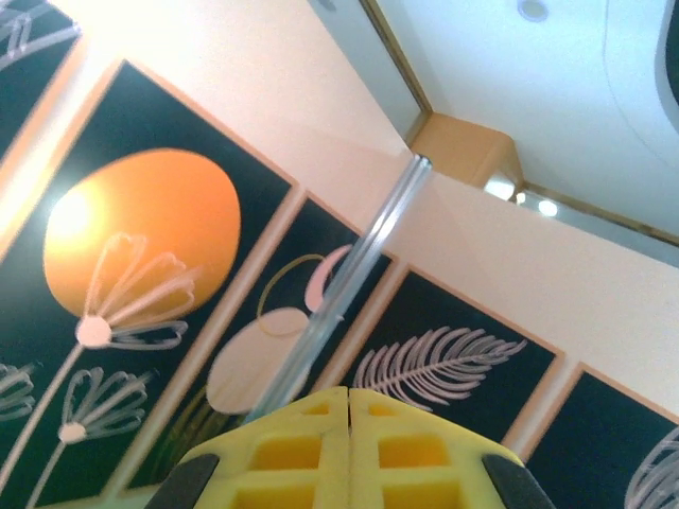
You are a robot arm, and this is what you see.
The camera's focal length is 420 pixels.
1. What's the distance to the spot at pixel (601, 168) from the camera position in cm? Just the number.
274.3
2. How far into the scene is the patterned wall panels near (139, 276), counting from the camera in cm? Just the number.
55.8
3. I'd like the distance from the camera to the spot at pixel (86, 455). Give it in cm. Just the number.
63.3
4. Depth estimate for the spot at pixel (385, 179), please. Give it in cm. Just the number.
86.4
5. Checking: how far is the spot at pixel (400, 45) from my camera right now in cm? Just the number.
273.7
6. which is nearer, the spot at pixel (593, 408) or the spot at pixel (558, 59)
spot at pixel (593, 408)
